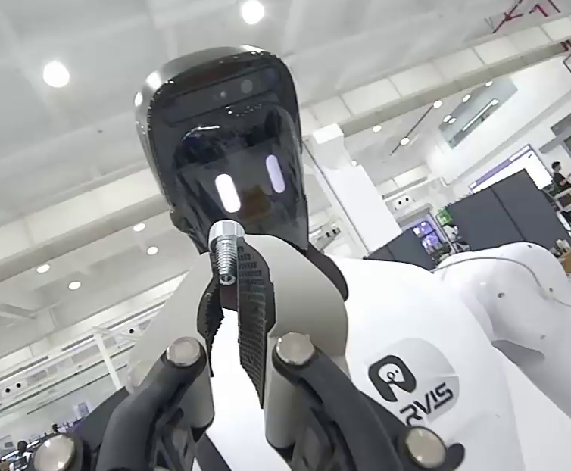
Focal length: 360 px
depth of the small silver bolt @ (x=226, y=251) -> 0.13 metres
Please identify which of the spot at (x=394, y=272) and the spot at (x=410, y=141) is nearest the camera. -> the spot at (x=394, y=272)
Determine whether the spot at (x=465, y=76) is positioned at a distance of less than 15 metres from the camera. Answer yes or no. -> yes
